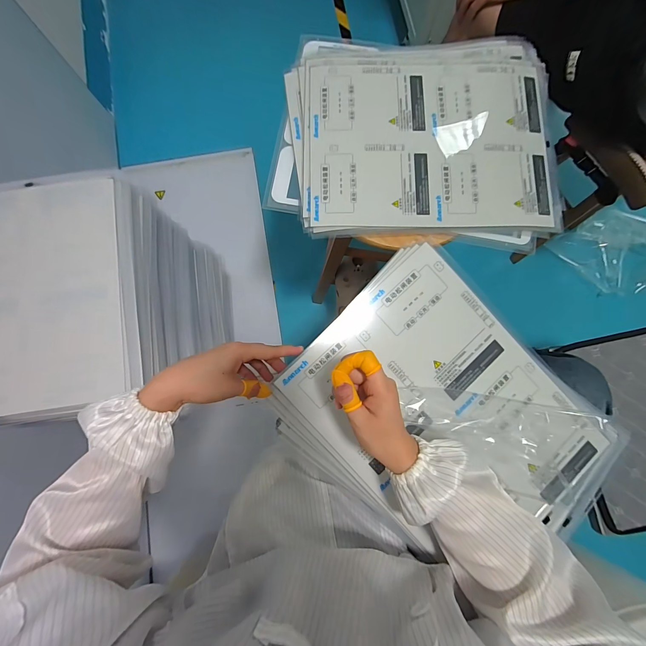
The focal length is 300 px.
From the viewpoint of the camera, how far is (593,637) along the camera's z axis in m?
0.245

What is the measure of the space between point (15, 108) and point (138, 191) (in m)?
0.478

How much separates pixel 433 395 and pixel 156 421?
0.324 meters

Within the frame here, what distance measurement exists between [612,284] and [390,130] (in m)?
1.080

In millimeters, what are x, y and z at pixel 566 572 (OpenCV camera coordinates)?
(243, 249, 303)

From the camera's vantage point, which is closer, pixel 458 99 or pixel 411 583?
pixel 411 583

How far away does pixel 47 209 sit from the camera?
0.514 metres

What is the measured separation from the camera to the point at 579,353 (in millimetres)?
581

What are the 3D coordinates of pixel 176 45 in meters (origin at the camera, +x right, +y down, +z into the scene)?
(-0.780, -1.482, 1.623)

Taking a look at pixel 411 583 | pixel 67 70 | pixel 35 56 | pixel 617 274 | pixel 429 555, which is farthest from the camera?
pixel 617 274

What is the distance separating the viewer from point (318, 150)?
18.44 inches

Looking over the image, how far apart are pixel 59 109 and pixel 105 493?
103.9cm

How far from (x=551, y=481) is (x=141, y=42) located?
2313 mm

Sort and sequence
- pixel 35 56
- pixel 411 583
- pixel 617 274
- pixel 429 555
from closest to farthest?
1. pixel 411 583
2. pixel 429 555
3. pixel 35 56
4. pixel 617 274

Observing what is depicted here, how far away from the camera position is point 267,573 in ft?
1.020

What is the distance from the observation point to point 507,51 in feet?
1.621

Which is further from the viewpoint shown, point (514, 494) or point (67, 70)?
point (67, 70)

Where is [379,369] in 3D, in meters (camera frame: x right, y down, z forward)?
(0.056, 0.046, 0.303)

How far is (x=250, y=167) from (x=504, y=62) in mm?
913

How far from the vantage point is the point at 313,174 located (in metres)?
0.464

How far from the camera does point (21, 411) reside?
0.491 m

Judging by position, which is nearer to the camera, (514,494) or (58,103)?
(514,494)

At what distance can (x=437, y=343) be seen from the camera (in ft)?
1.329
